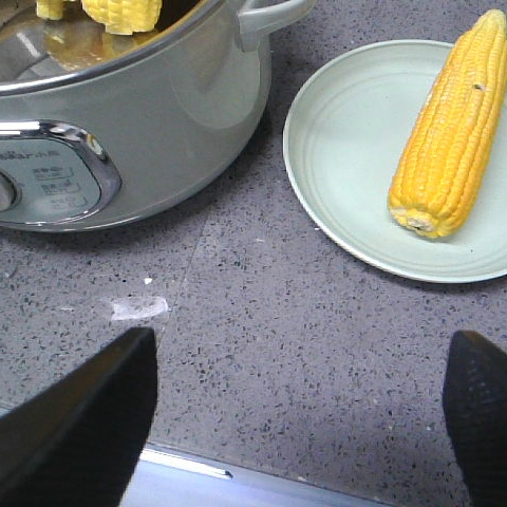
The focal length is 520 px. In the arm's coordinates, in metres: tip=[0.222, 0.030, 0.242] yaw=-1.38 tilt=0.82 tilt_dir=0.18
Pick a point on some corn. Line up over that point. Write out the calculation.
Corn: at (434, 189)
Where the gripper would land: (296, 440)
Gap right in the image: about 0.078 m
Gap up in the image: about 0.134 m
Image right, in the arm's axes = (cos(yaw), sin(yaw)) = (cos(-1.38), sin(-1.38)) = (0.190, -0.982)
Image up, in the arm's axes = (-sin(yaw), cos(yaw)) = (0.982, 0.190)
Move = gap right * image right + gap up * image up = 0.078 * (0.190, -0.982) + 0.134 * (0.982, 0.190) = (0.146, -0.051) m
Target = tip + move = (0.222, 0.030) + (0.146, -0.051) = (0.368, -0.021) m
Distance to move = sqrt(0.146^2 + (-0.051)^2) = 0.155 m
Already lined up (within 0.02 m)? 0.155 >= 0.02, so no
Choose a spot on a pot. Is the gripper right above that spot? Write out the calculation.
Pot: at (98, 129)
Where the gripper would land: (296, 440)
Gap right in the image: about -0.094 m
Gap up in the image: about 0.125 m
Image right, in the arm's axes = (cos(yaw), sin(yaw)) = (cos(-1.38), sin(-1.38)) = (0.190, -0.982)
Image up, in the arm's axes = (-sin(yaw), cos(yaw)) = (0.982, 0.190)
Move = gap right * image right + gap up * image up = -0.094 * (0.190, -0.982) + 0.125 * (0.982, 0.190) = (0.105, 0.116) m
Target = tip + move = (0.222, 0.030) + (0.105, 0.116) = (0.327, 0.146) m
Distance to move = sqrt(0.105^2 + 0.116^2) = 0.156 m
Lined up (within 0.02 m)? 0.156 >= 0.02, so no
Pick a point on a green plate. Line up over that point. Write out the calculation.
Green plate: at (352, 116)
Where the gripper would land: (296, 440)
Gap right in the image: about 0.037 m
Gap up in the image: about 0.218 m
Image right, in the arm's axes = (cos(yaw), sin(yaw)) = (cos(-1.38), sin(-1.38)) = (0.190, -0.982)
Image up, in the arm's axes = (-sin(yaw), cos(yaw)) = (0.982, 0.190)
Move = gap right * image right + gap up * image up = 0.037 * (0.190, -0.982) + 0.218 * (0.982, 0.190) = (0.221, 0.005) m
Target = tip + move = (0.222, 0.030) + (0.221, 0.005) = (0.443, 0.035) m
Distance to move = sqrt(0.221^2 + 0.005^2) = 0.221 m
Already lined up (within 0.02 m)? 0.221 >= 0.02, so no
